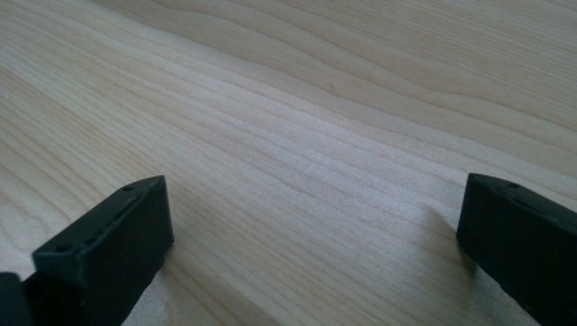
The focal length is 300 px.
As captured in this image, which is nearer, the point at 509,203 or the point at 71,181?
the point at 509,203

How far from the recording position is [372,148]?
11.4cm

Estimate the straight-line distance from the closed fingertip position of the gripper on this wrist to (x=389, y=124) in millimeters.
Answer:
40

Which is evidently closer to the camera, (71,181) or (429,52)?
(71,181)

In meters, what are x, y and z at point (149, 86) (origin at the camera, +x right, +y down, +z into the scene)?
(-0.060, -0.033, 0.127)

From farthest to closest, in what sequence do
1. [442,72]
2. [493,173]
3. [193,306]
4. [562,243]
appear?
[442,72] → [493,173] → [193,306] → [562,243]

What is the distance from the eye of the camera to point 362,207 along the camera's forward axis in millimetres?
104

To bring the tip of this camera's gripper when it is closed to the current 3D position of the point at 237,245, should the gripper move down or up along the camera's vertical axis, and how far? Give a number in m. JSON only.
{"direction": "down", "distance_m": 0.021}

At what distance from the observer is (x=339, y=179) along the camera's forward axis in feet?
0.355

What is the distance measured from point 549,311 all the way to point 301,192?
7.0cm

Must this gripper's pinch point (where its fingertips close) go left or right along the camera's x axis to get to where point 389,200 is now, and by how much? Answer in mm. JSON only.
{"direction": "right", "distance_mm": 27}

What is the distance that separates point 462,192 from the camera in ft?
0.349

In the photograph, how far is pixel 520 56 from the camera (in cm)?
13.6

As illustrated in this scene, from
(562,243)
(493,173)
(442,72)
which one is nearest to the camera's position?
(562,243)

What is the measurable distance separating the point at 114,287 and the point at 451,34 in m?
0.166

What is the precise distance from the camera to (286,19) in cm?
14.6

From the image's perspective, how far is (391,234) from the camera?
10.0cm

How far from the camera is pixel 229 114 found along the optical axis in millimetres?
120

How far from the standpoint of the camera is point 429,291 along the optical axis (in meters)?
0.092

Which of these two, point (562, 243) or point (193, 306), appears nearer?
point (562, 243)

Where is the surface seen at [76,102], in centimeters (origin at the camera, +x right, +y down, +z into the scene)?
(-8.8, -2.5, 12.3)

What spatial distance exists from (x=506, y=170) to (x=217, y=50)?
13.0 cm

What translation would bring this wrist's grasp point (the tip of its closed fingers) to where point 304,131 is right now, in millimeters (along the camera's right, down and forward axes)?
(-2, -19, 5)

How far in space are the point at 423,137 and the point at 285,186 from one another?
58 mm

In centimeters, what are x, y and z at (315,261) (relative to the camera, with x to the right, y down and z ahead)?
(0.9, 3.2, 9.5)

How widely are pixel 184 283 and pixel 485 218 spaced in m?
0.088

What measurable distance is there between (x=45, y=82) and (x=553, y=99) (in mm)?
218
